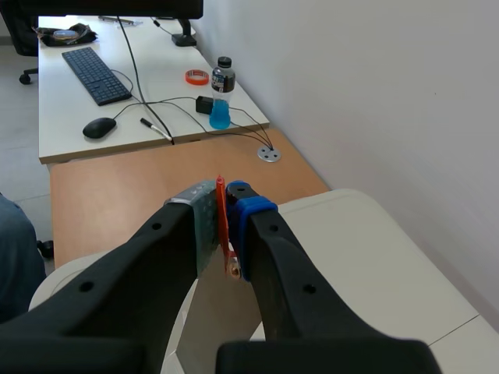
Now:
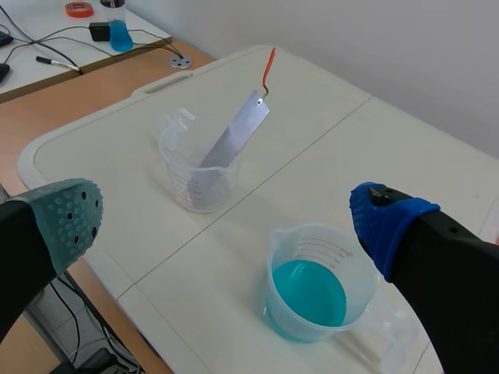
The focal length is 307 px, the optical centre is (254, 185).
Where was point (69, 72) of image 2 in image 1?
[161, 140]
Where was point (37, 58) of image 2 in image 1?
[142, 119]
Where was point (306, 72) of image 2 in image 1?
[395, 243]
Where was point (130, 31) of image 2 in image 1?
[231, 109]
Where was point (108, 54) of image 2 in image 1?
[203, 129]
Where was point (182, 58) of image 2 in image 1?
[272, 150]
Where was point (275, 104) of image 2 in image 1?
[343, 285]
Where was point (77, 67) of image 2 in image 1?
[170, 137]
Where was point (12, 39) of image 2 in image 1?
[131, 96]
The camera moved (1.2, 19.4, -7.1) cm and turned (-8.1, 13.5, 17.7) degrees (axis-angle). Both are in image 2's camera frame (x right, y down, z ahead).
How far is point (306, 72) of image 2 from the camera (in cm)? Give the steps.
Same point in image 1: (395, 243)
Lens distortion: small
With the camera's turn undone = (395, 243) rotated by (8.1, -13.5, -17.7) degrees = (318, 166)
Parallax in y = 166 - 72 = 94 px
Pixels from centre = 166 - 185 = -19 px
Depth = (focal length * move down - pixels from centre * move ahead) / parallax = (307 * 19.4 - (-19) * (-7.1)) / 94 = (5955.8 - 134.9) / 94 = 5820.9 / 94 = 61.9 cm
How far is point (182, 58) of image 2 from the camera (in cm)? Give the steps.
Same point in image 1: (272, 150)
Lens distortion: small
With the camera's turn undone = (272, 150) rotated by (8.1, -13.5, -17.7) degrees = (181, 112)
Parallax in y = 112 - 58 = 54 px
Pixels from centre = 112 - 185 = -73 px
Depth = (focal length * move down - pixels from centre * move ahead) / parallax = (307 * 19.4 - (-73) * (-7.1)) / 54 = (5955.8 - 518.3) / 54 = 5437.5 / 54 = 100.7 cm
